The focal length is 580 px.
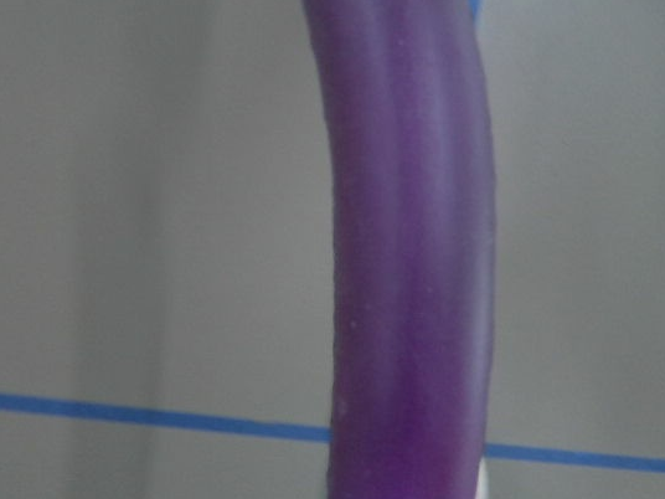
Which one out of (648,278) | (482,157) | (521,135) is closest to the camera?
(482,157)

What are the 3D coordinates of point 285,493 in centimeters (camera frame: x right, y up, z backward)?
(-2.9, -15.2, -36.5)

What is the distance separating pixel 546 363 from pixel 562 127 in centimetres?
15.6

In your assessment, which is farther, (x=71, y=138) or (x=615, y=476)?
(x=615, y=476)

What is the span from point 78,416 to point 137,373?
1.61 inches

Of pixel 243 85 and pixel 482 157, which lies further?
pixel 243 85

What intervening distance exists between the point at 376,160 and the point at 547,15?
326mm

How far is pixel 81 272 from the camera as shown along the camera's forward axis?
33.3 cm

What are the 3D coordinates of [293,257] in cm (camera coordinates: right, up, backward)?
(-2.4, -0.5, -34.9)

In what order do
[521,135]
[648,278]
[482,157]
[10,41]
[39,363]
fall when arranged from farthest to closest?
[648,278]
[521,135]
[39,363]
[10,41]
[482,157]

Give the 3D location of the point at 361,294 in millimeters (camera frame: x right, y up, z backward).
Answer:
(5, -7, -93)

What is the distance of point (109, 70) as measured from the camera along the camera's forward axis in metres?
0.32

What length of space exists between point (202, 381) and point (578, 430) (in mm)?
253

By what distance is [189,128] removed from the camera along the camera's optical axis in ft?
1.09

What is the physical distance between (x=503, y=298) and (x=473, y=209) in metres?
0.30

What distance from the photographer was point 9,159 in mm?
321

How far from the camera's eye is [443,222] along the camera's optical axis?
8.7cm

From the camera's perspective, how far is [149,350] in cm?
34.3

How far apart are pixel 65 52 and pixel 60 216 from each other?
0.295ft

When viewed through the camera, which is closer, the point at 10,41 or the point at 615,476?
the point at 10,41

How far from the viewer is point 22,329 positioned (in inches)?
13.06

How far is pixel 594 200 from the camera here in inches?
14.71

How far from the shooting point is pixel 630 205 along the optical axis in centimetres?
37.8
